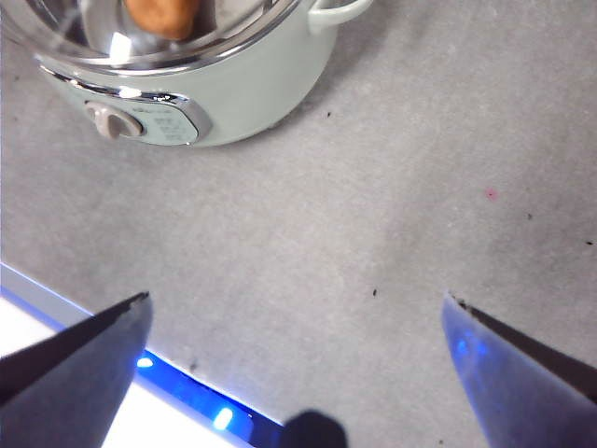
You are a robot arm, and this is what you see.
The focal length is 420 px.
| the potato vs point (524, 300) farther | Point (524, 300) |
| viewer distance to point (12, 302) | 0.368 meters |
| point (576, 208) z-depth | 0.369 meters |
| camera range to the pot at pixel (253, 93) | 0.303 meters |
